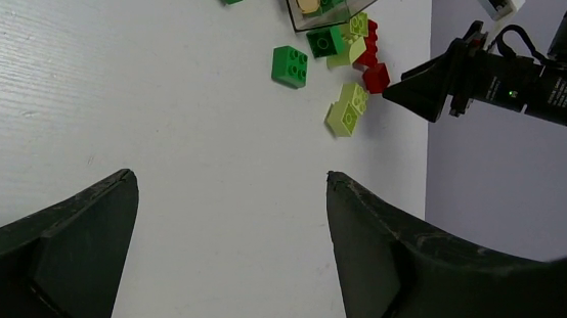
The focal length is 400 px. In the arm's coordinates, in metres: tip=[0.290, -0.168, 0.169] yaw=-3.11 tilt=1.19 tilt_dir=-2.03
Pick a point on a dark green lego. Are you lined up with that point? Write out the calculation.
Dark green lego: at (326, 41)
Where the gripper would land if lowered vertically: (48, 174)
Offset right in the picture ≈ 0.285 m
Offset up in the picture ≈ 0.145 m
Picture right, in the arm's axes = (cos(yaw), sin(yaw)) = (cos(-3.11), sin(-3.11)) = (-1.000, -0.032)
Picture up, in the arm's axes = (-sin(yaw), cos(yaw)) = (0.032, -1.000)
Move = offset right × picture right + offset up × picture up = 0.285 × (-1.000, -0.032) + 0.145 × (0.032, -1.000) = (-0.280, -0.154) m
Target = tip + move = (0.290, -0.168) + (-0.280, -0.154) = (0.010, -0.322) m
Length of the move = √((-0.280)² + (-0.154)²) = 0.320 m
Lined up (within 0.02 m)? 0.320 ≥ 0.02, so no
